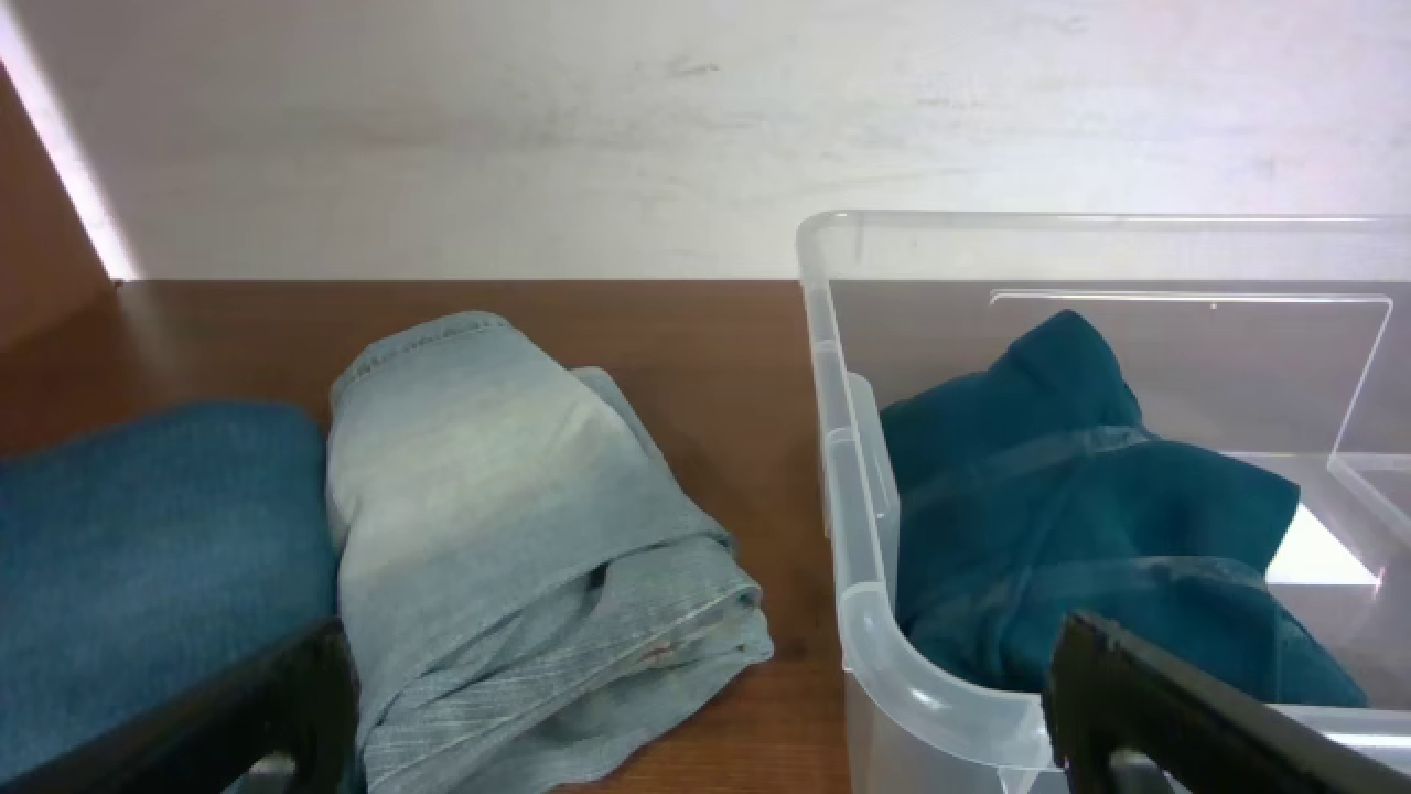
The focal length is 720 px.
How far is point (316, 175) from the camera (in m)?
0.588
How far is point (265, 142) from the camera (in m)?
0.576
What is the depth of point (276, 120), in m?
0.567
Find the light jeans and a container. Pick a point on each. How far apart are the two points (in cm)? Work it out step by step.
Light jeans: at (552, 596), depth ≈ 26.0 cm
Container: at (1251, 323), depth ≈ 35.8 cm
Difference in the image plane ≈ 34.9 cm
Depth difference = 35.8 - 26.0 = 9.8 cm
Total distance = √(difference in the image plane² + depth difference²) = √(34.9² + 9.8²) = 36.2 cm
